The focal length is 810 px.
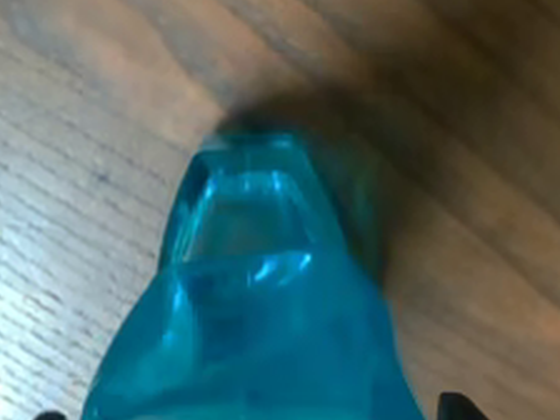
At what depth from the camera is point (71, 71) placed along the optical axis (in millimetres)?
184

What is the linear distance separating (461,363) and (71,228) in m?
0.100

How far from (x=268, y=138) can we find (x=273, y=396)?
0.113m

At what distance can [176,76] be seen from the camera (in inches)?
7.30

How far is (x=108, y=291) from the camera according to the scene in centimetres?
19.5

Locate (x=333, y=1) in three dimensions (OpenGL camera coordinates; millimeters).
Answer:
(12, 47, -183)

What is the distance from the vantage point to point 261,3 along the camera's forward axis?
18.3cm

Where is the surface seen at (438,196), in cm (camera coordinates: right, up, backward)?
(3.7, 0.3, -19.4)

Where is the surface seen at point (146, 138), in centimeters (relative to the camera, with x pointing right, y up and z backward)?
(-3.1, 1.7, -18.8)

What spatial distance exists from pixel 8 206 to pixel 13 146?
1.5 centimetres

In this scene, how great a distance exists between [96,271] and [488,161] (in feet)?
0.317

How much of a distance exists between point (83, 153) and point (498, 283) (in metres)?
0.104

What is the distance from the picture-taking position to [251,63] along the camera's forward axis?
0.186 metres

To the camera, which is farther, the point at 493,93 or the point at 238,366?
the point at 493,93

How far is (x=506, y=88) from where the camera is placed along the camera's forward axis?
190 mm

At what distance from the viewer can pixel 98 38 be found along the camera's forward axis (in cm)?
18.3

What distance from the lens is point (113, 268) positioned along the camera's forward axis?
0.194m

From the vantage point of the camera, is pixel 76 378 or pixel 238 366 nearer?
pixel 238 366

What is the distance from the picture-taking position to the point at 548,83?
0.190 meters

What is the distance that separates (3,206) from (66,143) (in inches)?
0.85
